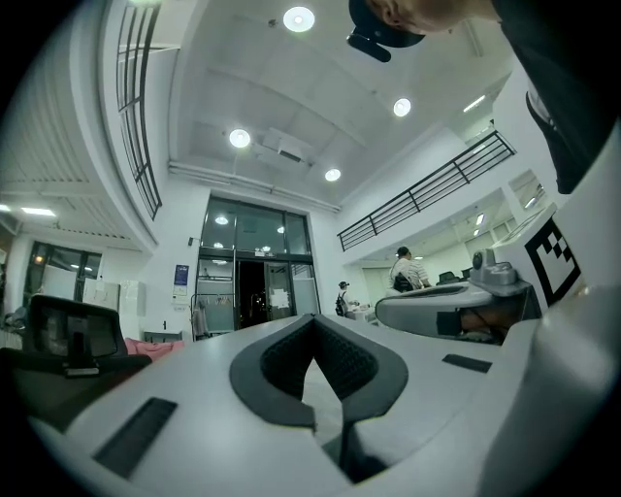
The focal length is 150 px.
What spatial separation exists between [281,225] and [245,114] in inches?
154.17

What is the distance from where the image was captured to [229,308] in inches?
132.08

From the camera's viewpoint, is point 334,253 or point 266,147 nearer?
point 266,147

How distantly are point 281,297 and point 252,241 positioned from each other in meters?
2.011

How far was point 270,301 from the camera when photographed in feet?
13.512

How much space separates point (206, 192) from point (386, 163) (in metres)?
6.455

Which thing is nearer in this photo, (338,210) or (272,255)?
(272,255)

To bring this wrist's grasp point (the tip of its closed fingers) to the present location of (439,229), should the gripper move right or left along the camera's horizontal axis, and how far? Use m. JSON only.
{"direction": "right", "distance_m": 3.962}

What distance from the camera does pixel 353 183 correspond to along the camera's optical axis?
615.5cm

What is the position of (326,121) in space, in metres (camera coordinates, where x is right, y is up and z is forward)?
(0.489, 3.990, 3.910)

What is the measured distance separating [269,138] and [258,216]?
259.5 centimetres

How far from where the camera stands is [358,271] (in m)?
6.329

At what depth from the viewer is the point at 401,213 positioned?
13.946 feet

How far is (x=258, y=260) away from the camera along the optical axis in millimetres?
4337

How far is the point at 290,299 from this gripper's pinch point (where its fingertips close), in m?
4.739

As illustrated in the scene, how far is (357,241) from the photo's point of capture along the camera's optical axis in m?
5.563

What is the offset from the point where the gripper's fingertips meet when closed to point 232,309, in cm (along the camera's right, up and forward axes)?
(-207.1, -162.6, 327.7)

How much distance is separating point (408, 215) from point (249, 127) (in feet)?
18.679

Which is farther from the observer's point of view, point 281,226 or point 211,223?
point 281,226

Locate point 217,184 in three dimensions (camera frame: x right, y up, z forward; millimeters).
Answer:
(-3038, 1958, 4106)

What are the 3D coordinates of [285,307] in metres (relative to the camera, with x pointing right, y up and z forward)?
(-0.793, -1.930, 4.305)

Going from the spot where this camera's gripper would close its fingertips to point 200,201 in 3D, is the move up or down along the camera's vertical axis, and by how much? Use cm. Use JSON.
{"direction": "up", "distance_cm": 133.1}

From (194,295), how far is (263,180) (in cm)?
451.7

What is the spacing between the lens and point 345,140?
4570mm

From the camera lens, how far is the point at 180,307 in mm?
2445
